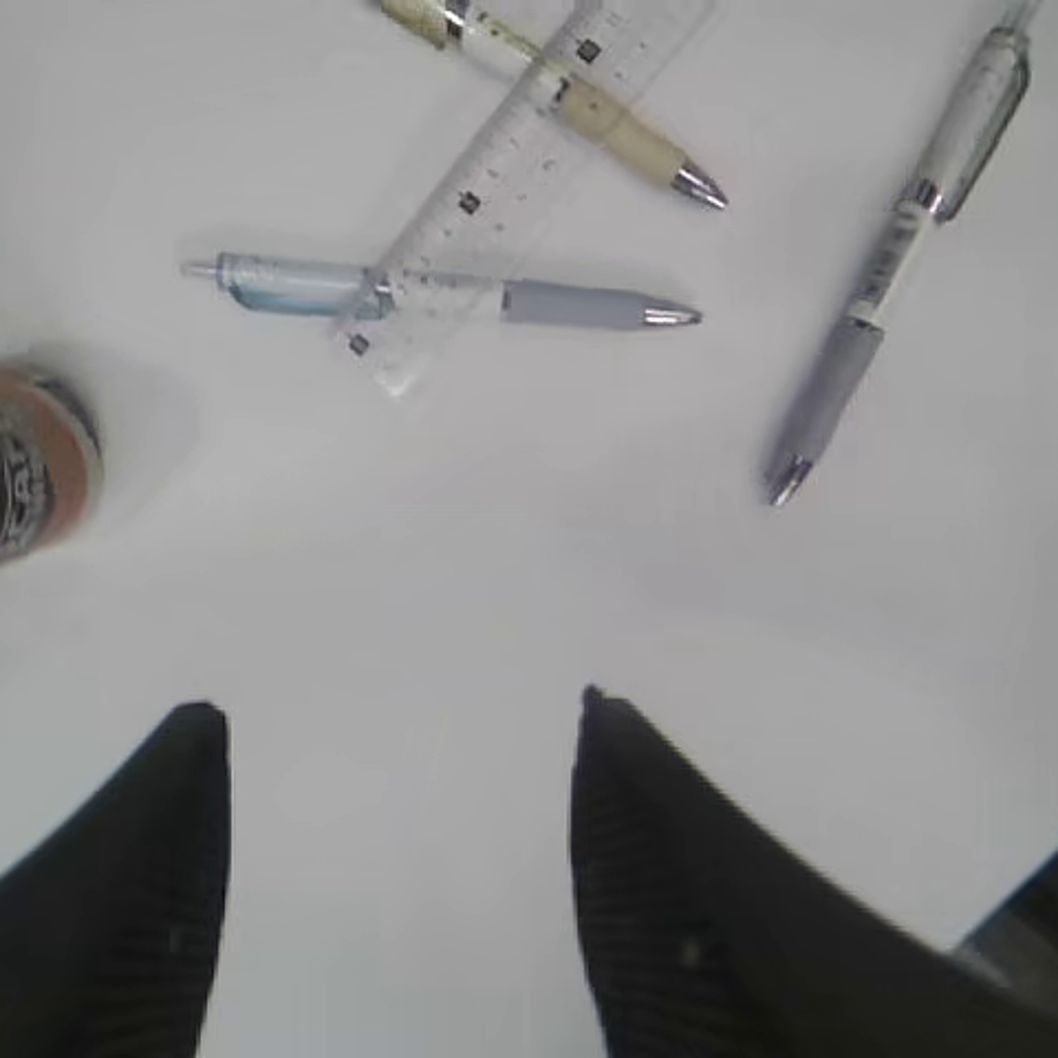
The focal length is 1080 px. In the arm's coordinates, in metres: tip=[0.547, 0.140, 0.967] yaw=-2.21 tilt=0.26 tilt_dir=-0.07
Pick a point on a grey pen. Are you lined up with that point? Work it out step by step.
Grey pen: pixel (995, 78)
Spot straight below the gripper: (494, 497)
Offset right in the image ~ 0.130 m
Offset up in the image ~ 0.115 m
Image right, in the arm's axes = (cos(yaw), sin(yaw)) = (cos(-2.21), sin(-2.21)) = (-0.597, -0.803)
Image up, in the arm's axes = (-sin(yaw), cos(yaw)) = (0.803, -0.597)
Move = offset right * image right + offset up * image up = 0.130 * (-0.597, -0.803) + 0.115 * (0.803, -0.597) = (0.015, -0.173) m
New position = tip + move = (0.547, 0.140) + (0.015, -0.173) = (0.562, -0.033) m
Length of the move = sqrt(0.015**2 + (-0.173)**2) = 0.174 m
Lined up (within 0.02 m)? 0.174 >= 0.02, so no
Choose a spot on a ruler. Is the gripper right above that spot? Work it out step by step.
Ruler: pixel (477, 225)
Spot straight below the gripper: (494, 497)
Offset right in the image ~ -0.006 m
Offset up in the image ~ 0.079 m
Image right, in the arm's axes = (cos(yaw), sin(yaw)) = (cos(-2.21), sin(-2.21)) = (-0.597, -0.803)
Image up, in the arm's axes = (-sin(yaw), cos(yaw)) = (0.803, -0.597)
Move = offset right * image right + offset up * image up = -0.006 * (-0.597, -0.803) + 0.079 * (0.803, -0.597) = (0.067, -0.042) m
New position = tip + move = (0.547, 0.140) + (0.067, -0.042) = (0.614, 0.098) m
Length of the move = sqrt(0.067**2 + (-0.042)**2) = 0.079 m
Lined up (within 0.02 m)? 0.079 >= 0.02, so no
